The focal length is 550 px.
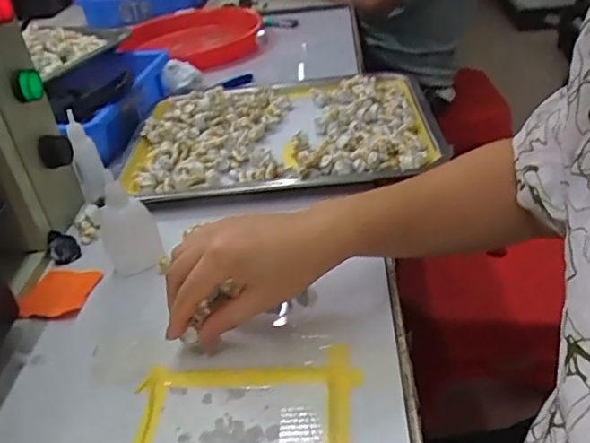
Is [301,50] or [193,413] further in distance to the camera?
[301,50]

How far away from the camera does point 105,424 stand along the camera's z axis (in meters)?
0.359

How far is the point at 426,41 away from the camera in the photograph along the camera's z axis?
1.216m

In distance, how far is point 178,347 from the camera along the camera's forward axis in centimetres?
39.2

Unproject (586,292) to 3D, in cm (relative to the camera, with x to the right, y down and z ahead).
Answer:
(14.6, 3.6, 27.6)

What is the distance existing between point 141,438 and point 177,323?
0.074m

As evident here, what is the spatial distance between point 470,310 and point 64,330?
47.5 cm

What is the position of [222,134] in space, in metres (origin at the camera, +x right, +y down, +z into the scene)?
(-0.083, -0.100, 0.637)

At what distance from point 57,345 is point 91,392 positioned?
0.063m

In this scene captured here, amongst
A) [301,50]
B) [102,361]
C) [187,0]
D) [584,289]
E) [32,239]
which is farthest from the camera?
[187,0]

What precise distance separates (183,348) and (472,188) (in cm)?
25.0

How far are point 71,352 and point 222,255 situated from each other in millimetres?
151

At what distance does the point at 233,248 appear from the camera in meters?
0.355

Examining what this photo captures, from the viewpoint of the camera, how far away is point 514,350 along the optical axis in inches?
30.91

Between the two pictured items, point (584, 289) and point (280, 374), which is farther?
point (280, 374)

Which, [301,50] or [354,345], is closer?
[354,345]

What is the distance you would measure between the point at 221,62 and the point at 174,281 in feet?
2.033

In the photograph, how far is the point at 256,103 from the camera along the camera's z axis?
70.6cm

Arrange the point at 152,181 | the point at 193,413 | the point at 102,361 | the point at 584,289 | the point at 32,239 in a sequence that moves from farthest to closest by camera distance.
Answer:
the point at 152,181
the point at 32,239
the point at 102,361
the point at 193,413
the point at 584,289

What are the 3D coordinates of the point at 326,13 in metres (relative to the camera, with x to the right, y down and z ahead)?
(0.062, -0.406, 1.071)

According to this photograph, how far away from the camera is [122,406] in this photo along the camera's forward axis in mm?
371

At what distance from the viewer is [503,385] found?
2.560ft

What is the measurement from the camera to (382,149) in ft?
1.845
